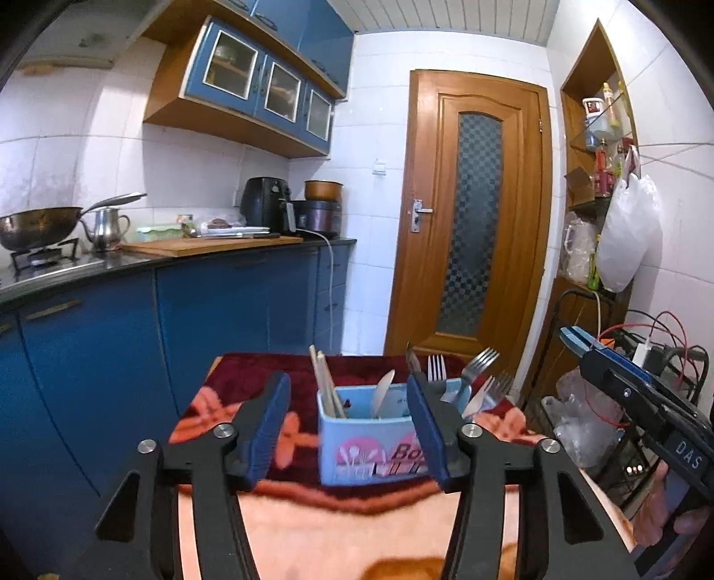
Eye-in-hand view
Estimate how far from the lens the surface at <410, 270> is. No need to be exact. Approx. 1.5 m.
Estimate how far from the lens the surface at <180, 163> is. No need to be exact. Approx. 0.9 m.
Estimate how far from the lens the surface at <569, 410> is. No need to be exact. Approx. 0.4 m.
Estimate how far from the lens the surface at <332, 156> is. No need to be exact. Approx. 1.6 m.
Estimate how far from the lens the surface at <334, 230> is. No need to be exact. Approx. 1.5 m.
Estimate how far from the lens the surface at <390, 204> is. No need to be exact. Approx. 1.5 m.
Kindly provide the distance between the surface at <180, 163> and the surface at <417, 536>. No need to be exact. Approx. 1.4 m.
What's the camera's distance to the surface at <417, 536>? No need to be exact. Approx. 0.2 m.
